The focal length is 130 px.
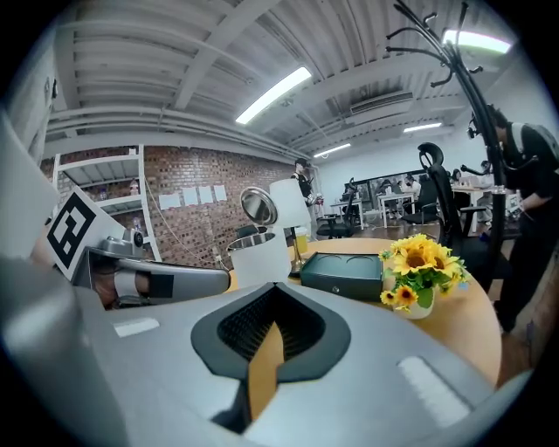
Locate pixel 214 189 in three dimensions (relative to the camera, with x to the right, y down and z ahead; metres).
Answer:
(-1.150, -0.542, 2.214)

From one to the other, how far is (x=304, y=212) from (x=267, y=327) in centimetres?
41.8

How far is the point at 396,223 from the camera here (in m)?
2.712

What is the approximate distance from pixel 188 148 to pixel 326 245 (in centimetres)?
252.5

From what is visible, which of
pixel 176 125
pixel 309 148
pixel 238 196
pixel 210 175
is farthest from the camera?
pixel 309 148

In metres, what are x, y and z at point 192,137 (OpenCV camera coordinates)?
(-1.510, -1.438, 1.871)

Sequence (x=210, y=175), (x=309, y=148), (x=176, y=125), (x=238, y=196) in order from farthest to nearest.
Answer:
(x=309, y=148), (x=238, y=196), (x=210, y=175), (x=176, y=125)

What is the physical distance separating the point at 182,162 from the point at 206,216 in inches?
38.23

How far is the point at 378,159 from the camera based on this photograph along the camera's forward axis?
3273 millimetres

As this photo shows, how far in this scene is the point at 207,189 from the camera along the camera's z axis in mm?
2110

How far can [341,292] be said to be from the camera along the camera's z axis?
0.321 m

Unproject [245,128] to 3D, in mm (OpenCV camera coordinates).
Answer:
(-664, -1843, 2353)

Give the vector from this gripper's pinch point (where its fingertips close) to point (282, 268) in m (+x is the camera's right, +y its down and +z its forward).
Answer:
(0.018, 0.075, 0.224)

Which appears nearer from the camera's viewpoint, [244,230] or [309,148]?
[244,230]

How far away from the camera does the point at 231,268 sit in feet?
7.565

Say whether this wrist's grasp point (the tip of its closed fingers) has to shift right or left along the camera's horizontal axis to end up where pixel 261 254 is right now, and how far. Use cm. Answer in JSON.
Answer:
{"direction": "left", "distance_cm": 3.1}

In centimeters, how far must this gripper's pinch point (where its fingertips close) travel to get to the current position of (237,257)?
20.7

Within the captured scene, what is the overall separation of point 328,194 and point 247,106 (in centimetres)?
381.8

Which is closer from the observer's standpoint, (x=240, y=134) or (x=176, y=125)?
(x=176, y=125)

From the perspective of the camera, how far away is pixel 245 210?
39.6cm

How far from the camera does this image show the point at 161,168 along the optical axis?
1.515 m

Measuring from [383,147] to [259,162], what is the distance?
3.690 metres

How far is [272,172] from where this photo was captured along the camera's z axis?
11.560 ft

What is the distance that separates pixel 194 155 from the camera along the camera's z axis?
1.934m

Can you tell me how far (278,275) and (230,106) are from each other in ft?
9.041

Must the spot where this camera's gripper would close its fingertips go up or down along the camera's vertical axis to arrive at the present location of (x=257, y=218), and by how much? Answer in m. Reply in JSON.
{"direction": "up", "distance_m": 0.054}

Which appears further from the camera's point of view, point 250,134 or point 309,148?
point 309,148
